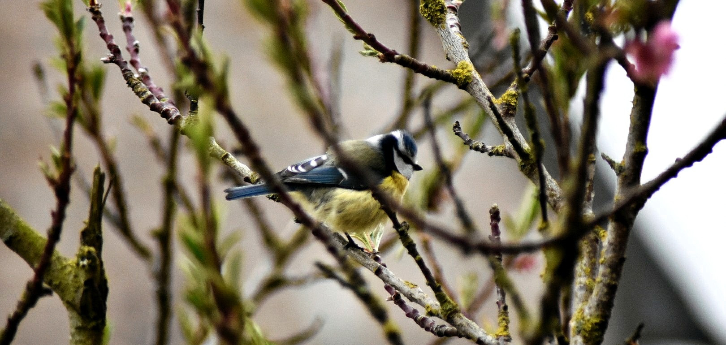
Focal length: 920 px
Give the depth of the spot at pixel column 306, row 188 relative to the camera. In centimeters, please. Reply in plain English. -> The camera is 52.4 cm from the spot at pixel column 306, row 188.
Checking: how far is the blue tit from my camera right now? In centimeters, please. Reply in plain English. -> Its depth is about 51.6 cm.
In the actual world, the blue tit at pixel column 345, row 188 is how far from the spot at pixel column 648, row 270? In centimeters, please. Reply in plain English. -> It comes to 27.2 cm.
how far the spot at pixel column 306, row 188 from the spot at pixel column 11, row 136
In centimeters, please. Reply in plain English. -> They're about 16.4 cm apart.
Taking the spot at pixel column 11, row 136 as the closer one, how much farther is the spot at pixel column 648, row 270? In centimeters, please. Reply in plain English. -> The spot at pixel column 648, row 270 is 16.3 cm farther back.
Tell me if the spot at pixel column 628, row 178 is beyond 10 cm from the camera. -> yep
